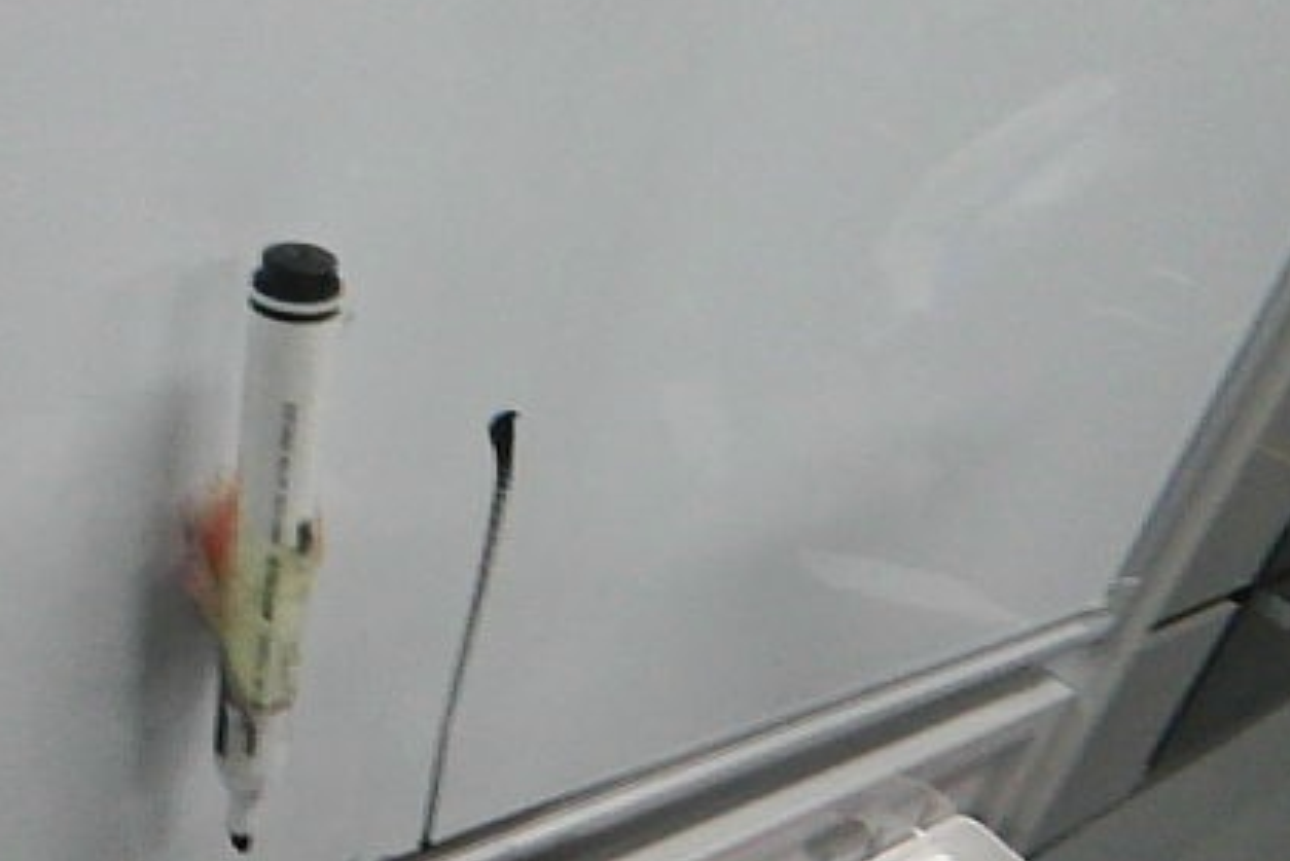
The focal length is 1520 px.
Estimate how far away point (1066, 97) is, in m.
0.415
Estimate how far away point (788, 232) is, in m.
0.365
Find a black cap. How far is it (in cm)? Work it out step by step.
Location: (300, 276)
Edges: (257, 273), (337, 273)
Size in pixels = 337 - 257 = 80 px
Real size ~ 1.3 cm
Depth = focal length * real size / size in pixels = 1520 * 1.3 / 80 = 24.7 cm
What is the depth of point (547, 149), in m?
0.297
